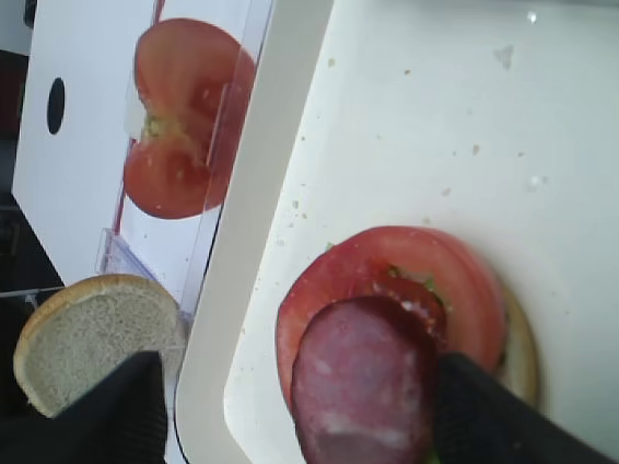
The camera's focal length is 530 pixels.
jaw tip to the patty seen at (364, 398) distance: 3.4 cm.
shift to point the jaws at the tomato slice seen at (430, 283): Right by 3.9 cm and up by 0.6 cm.
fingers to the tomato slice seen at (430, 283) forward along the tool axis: 4.4 cm.
